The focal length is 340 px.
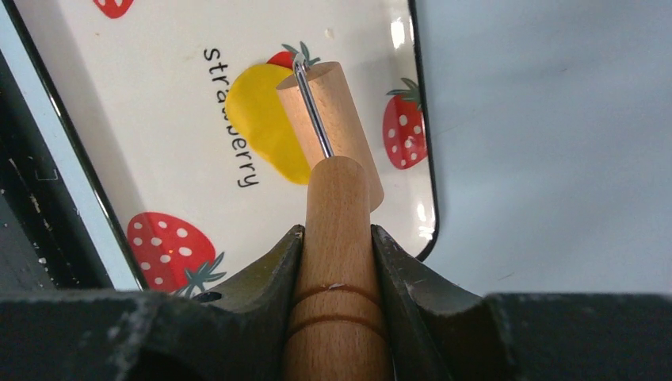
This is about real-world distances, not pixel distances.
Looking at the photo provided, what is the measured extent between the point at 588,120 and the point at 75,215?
509mm

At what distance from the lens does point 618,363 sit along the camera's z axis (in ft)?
0.101

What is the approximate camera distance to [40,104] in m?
0.225

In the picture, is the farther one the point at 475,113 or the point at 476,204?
the point at 476,204

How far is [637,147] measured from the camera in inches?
16.57

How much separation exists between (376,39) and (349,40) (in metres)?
0.025

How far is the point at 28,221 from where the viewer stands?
9.57 inches

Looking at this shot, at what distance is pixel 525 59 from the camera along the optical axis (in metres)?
0.337

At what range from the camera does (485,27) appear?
1.029ft

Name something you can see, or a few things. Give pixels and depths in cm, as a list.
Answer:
- dough (262, 119): 26.7 cm
- small wooden roller (336, 230): 11.8 cm

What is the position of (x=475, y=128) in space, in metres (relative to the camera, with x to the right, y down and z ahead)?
(0.137, -0.064, 0.339)

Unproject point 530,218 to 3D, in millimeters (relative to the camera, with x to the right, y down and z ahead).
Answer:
(224, 31, 396)

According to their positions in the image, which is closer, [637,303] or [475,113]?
[637,303]

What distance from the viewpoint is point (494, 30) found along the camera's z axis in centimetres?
31.7

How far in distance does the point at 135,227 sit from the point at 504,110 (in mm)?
352

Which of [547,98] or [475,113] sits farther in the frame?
[547,98]

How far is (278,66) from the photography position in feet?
0.863

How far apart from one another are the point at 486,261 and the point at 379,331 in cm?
33.6
